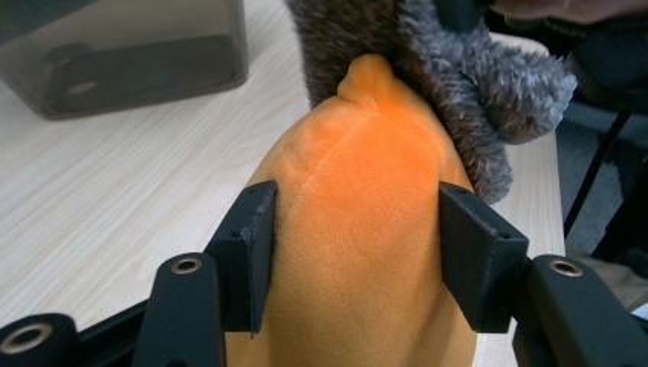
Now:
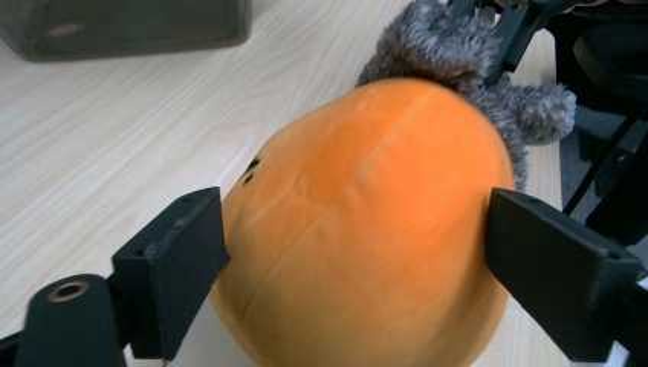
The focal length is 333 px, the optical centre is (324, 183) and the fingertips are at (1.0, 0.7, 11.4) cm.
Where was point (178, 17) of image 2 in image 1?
[179, 68]
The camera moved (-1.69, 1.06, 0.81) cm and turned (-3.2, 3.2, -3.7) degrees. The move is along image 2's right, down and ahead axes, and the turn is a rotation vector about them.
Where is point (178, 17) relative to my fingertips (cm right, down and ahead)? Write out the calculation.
Same point in image 1: (179, 68)
Lens distortion: small
With the camera's turn undone = (179, 68) rotated by (3.2, -3.2, 3.7) degrees = (162, 33)
Disparity in x = 162 - 178 = -16 px
Pixels from centre = 162 - 324 = -162 px
Depth = (focal length * move right - pixels from centre * move ahead) / disparity = (333 * (-1.69) - (-162) * 0.81) / (-16) = (-562.77 - (-131.22)) / (-16) = -431.55 / (-16) = 27.0 cm
Right of the camera: about -12.0 cm
Down from the camera: about -13.6 cm
Offset = (right, down, depth) - fingertips = (-12.0, -13.6, 27.0) - (1.0, 0.7, 11.4) = (-13.0, -14.3, 15.6) cm
Is that point where the fingertips would close? no
